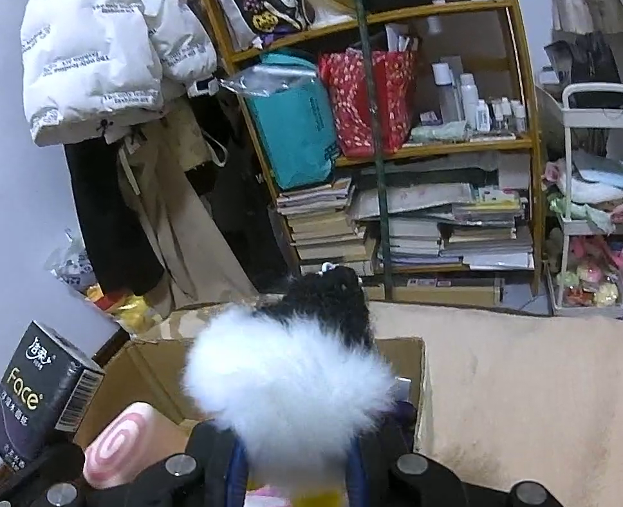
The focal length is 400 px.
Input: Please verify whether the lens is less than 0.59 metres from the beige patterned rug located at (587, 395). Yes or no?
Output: yes
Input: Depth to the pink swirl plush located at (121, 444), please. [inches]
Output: roughly 9.2 inches
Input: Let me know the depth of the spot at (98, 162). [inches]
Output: roughly 34.3 inches
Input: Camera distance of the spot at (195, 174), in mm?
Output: roughly 1051 millimetres
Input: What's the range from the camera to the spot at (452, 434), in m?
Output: roughly 0.278 metres
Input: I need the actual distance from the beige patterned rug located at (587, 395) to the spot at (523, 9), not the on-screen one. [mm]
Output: roughly 1026 millimetres
